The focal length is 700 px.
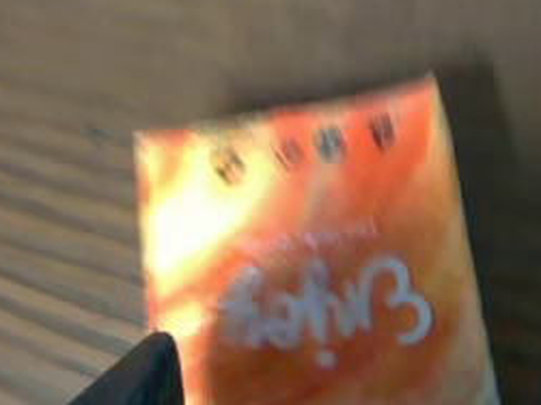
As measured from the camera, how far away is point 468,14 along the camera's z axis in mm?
134

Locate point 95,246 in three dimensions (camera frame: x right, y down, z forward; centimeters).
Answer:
(-3.4, 0.8, 14.7)

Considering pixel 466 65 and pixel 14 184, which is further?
pixel 14 184

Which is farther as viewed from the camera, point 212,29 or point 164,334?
point 212,29

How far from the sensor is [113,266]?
0.14 metres

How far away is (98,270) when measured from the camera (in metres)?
0.15

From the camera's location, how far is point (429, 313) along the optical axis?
0.10 metres

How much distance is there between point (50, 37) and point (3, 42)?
0.01 meters

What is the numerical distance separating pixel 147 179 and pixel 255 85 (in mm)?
39

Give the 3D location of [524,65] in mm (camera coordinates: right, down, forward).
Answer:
(49, -26, 129)

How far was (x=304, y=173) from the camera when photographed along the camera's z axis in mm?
105

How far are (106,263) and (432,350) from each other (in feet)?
0.24

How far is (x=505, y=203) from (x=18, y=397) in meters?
0.10

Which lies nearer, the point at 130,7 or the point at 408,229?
the point at 408,229

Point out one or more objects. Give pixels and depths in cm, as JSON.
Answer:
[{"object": "small orange tissue packet", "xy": [311, 287], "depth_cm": 10.2}]

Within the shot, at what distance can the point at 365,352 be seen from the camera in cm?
9.9

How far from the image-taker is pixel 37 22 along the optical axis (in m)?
0.16

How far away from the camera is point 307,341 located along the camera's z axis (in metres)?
0.10
